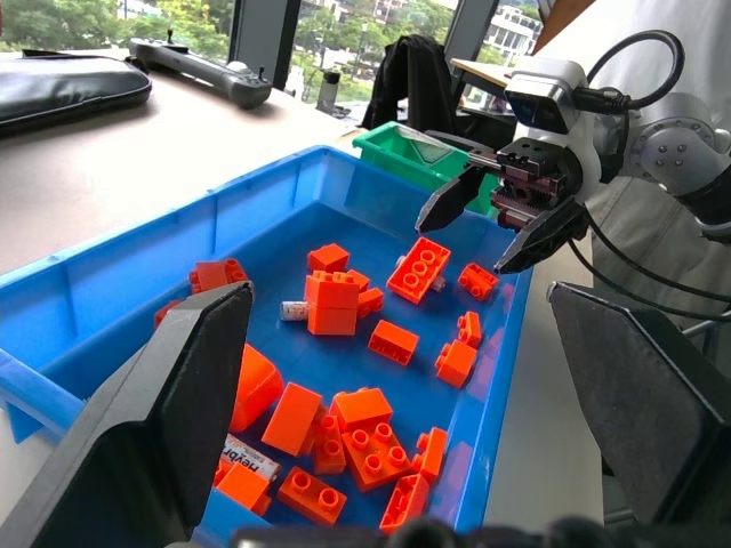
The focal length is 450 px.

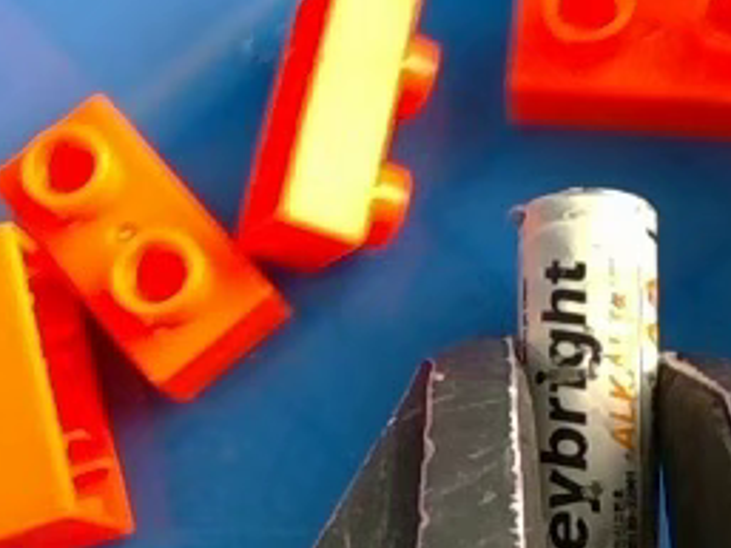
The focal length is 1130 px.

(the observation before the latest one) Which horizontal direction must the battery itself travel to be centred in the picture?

right

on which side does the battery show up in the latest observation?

right

